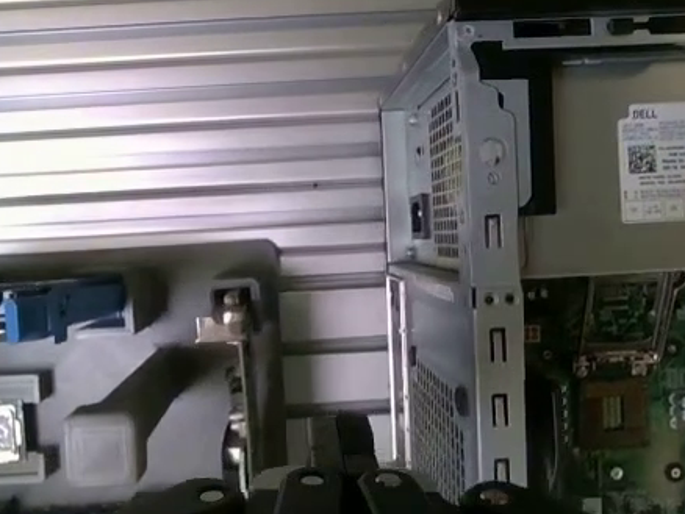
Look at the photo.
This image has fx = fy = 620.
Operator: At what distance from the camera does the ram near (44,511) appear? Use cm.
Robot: 35.9
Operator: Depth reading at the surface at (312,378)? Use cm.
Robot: 38.0
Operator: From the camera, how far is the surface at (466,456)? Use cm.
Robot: 22.6
